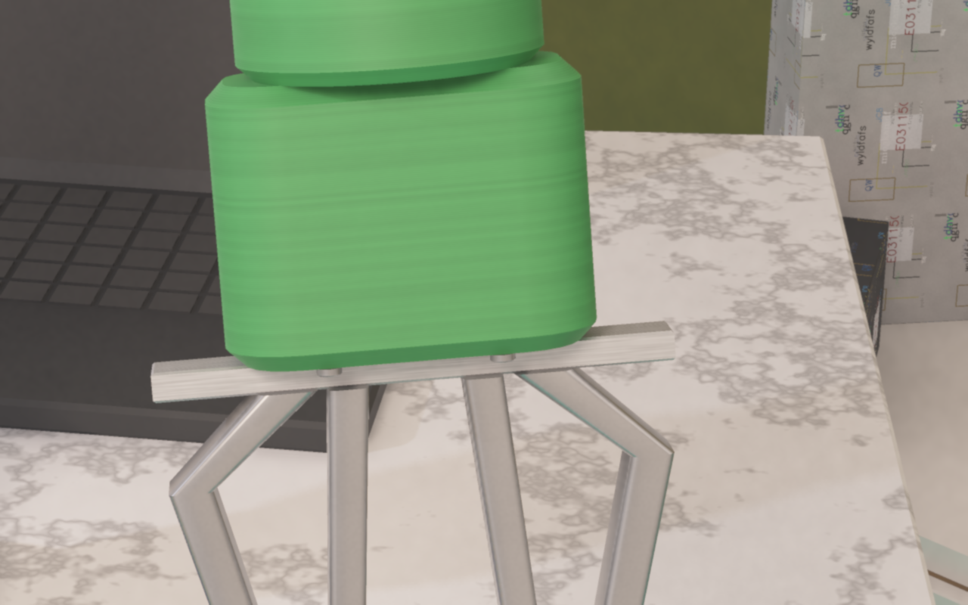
Q: what is the distance from camera to the spot at pixel <958, 237> minus the distance to the spot at pixel <94, 401>
a: 1.2 m b: 0.7 m
A: b
Q: Camera distance of the spot at pixel <85, 363>?
a: 1.2 m b: 0.7 m
A: a
Q: what's the real distance the spot at pixel <161, 26> to the spot at pixel <958, 237>
a: 0.6 m b: 0.3 m
A: a
Q: Depth estimate for the spot at pixel <161, 26>, please.
a: 1.4 m b: 2.7 m c: 5.4 m
A: a
Q: please estimate depth for the spot at pixel <219, 19>
a: 5.3 m b: 10.4 m c: 2.7 m d: 1.4 m
A: d
Q: If I'm looking through this camera, how far away is the spot at pixel <112, 328>?
a: 0.7 m b: 0.3 m c: 1.3 m
A: c
Q: In this picture, how far from the camera is the spot at pixel <780, 438>?
a: 0.6 m b: 2.5 m c: 1.2 m
A: c
